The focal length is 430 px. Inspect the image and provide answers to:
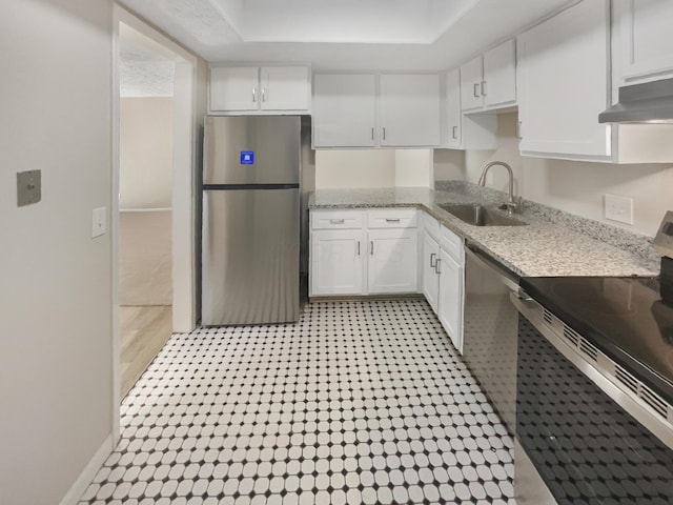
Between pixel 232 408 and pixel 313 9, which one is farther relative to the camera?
pixel 313 9

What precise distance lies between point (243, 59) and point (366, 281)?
2.08 metres

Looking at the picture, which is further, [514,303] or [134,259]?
[134,259]

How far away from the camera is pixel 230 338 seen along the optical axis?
3.14 metres

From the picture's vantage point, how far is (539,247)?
2006 millimetres

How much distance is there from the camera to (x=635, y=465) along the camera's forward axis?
0.96m

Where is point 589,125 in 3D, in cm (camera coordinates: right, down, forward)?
(103, -52, 173)

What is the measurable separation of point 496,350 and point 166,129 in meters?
4.05

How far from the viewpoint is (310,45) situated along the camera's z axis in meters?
2.94

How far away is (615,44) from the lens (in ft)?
5.13

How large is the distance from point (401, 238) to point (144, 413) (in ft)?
7.77

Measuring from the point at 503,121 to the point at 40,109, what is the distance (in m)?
3.02

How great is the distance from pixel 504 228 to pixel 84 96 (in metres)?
2.13

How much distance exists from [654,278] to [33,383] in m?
2.18

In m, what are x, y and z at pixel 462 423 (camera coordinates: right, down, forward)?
(0.62, 0.84, 2.09)

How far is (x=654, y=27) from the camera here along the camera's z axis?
1.36 m

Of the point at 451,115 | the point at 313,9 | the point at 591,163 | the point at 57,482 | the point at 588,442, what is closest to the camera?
the point at 588,442

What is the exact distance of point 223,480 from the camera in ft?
5.69

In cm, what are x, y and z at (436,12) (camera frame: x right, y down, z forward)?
(64, -153, 270)

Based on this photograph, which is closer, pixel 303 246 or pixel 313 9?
pixel 313 9

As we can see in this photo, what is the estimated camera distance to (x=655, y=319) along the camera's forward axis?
1191mm

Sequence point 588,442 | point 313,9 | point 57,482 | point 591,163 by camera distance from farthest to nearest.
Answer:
1. point 313,9
2. point 591,163
3. point 57,482
4. point 588,442

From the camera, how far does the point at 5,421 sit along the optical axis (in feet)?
4.07
